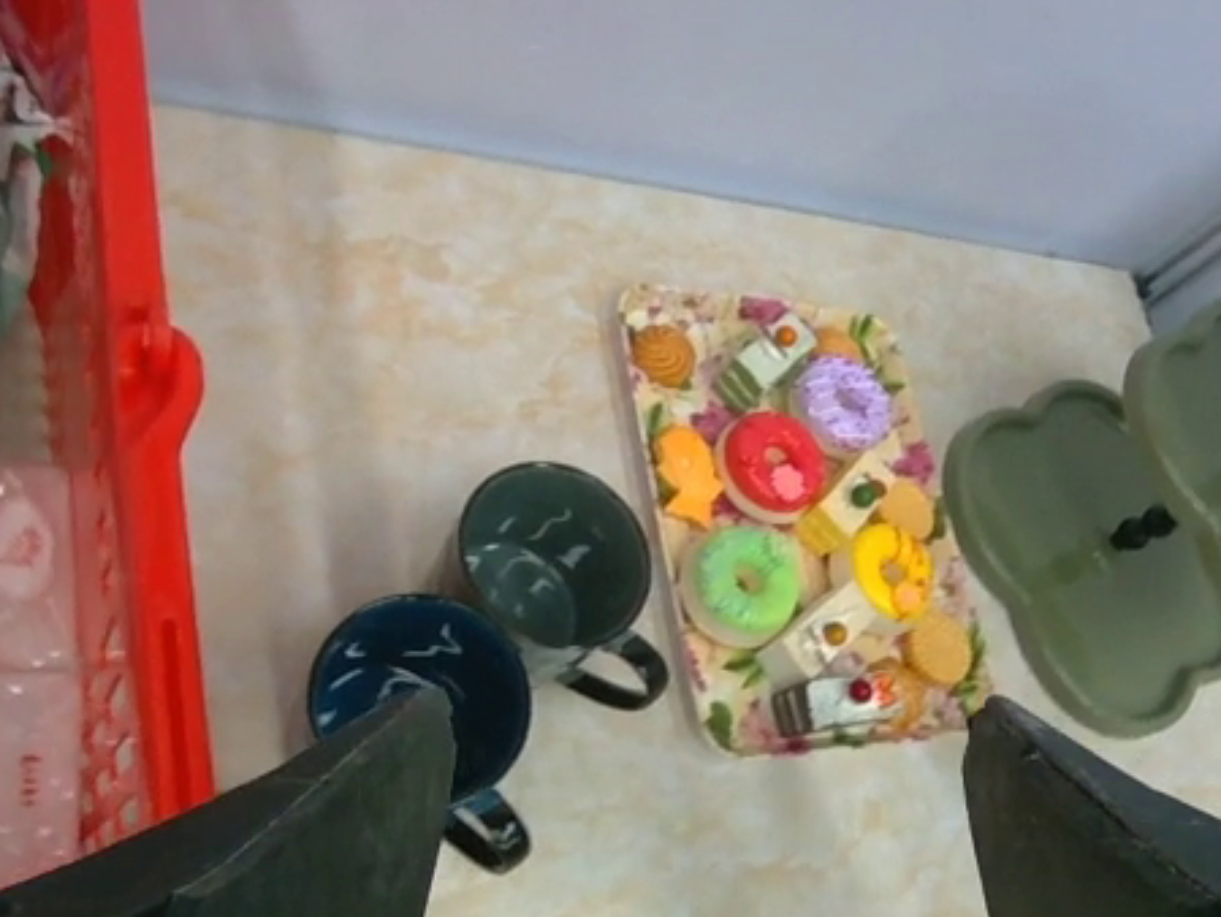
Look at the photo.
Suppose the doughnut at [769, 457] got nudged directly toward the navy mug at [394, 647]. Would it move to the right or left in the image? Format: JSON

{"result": "left"}

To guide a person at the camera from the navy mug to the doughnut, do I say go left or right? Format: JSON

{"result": "right"}

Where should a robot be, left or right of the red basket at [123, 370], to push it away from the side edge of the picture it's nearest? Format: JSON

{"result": "left"}

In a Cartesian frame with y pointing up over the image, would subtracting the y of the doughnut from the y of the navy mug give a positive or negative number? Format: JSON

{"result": "negative"}

